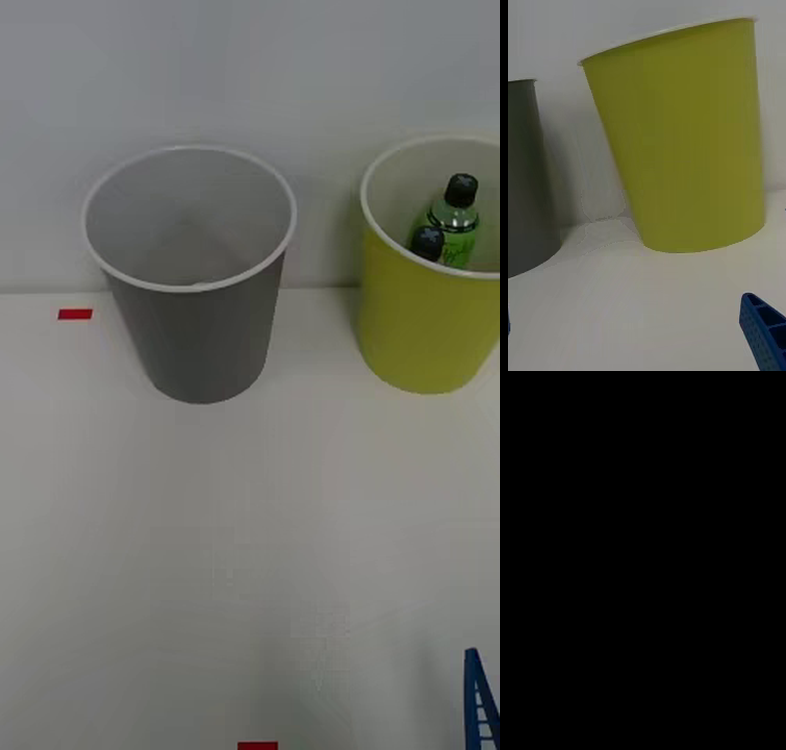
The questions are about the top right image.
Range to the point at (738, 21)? about 40.7 centimetres
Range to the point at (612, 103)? about 43.6 centimetres
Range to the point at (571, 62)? about 59.1 centimetres
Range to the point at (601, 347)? about 31.9 centimetres
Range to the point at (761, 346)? about 12.6 centimetres
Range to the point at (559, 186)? about 65.1 centimetres
